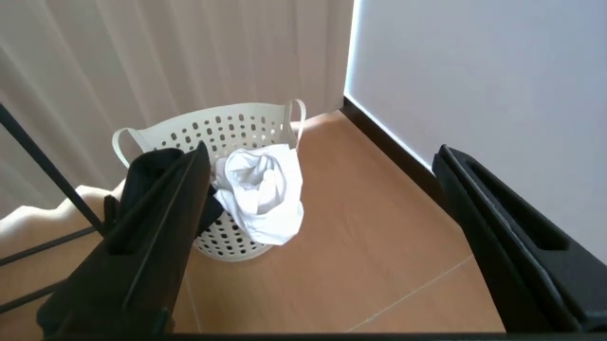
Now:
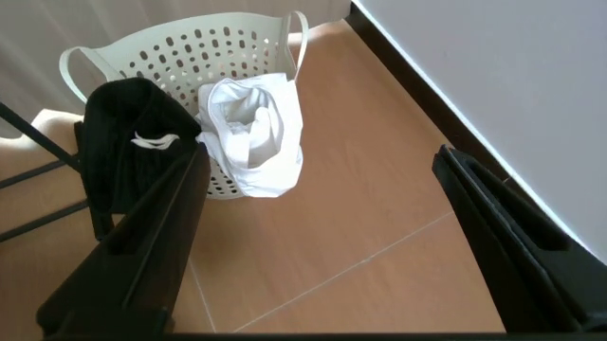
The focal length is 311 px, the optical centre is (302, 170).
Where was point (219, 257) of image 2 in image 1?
[226, 317]
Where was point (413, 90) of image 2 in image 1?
[402, 164]
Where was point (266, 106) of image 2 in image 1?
[272, 169]
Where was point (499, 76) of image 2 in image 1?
[469, 146]
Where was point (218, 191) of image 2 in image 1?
[229, 251]
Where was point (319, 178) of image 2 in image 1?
[321, 242]
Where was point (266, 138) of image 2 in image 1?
[272, 194]
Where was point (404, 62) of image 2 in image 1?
[392, 141]
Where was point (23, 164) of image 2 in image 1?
[55, 232]
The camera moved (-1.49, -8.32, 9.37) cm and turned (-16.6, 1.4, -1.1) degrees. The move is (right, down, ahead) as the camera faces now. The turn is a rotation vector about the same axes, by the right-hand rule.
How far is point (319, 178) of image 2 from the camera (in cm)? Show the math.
Same point in image 1: (321, 242)
Lens distortion: small
Without the rotation = (321, 242) rotated by (16.6, -1.4, 1.1) degrees = (312, 151)
Parallax in y = 151 − 178 = -27 px
Pixels from centre = 151 − 170 = -19 px
Depth = (focal length × move down − pixels from centre × move ahead) / parallax = (311 × (-8.32) − (-19) × 9.37) / (-27) = (-2587.52 − (-178.03)) / (-27) = -2409.49 / (-27) = 89.2 cm
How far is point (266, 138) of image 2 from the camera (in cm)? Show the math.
Same point in image 1: (272, 194)
Lens distortion: small
Without the rotation = (272, 194) rotated by (16.6, -1.4, 1.1) degrees = (264, 102)
Parallax in y = 102 − 138 = -36 px
Pixels from centre = 102 − 170 = -68 px
Depth = (focal length × move down − pixels from centre × move ahead) / parallax = (311 × (-8.32) − (-68) × 9.37) / (-36) = (-2587.52 − (-637.16)) / (-36) = -1950.36 / (-36) = 54.2 cm
